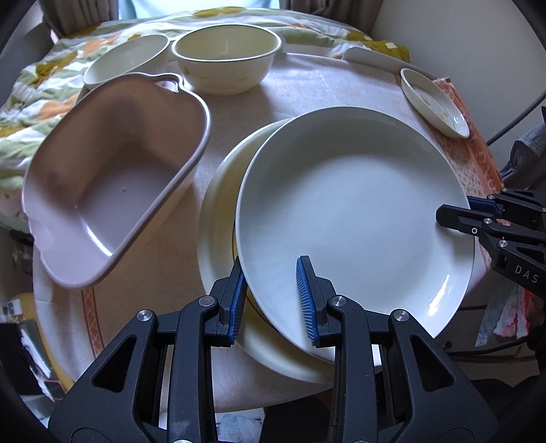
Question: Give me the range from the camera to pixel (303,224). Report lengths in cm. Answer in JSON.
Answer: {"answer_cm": 13.2}

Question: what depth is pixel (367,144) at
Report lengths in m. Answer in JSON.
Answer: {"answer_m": 0.152}

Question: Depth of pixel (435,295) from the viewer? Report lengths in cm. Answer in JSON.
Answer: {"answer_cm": 11.0}

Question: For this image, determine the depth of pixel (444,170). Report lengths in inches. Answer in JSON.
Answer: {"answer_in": 5.3}

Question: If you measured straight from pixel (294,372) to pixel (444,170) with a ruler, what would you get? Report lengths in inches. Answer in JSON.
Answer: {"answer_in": 7.3}

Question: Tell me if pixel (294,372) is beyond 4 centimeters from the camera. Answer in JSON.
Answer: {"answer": true}

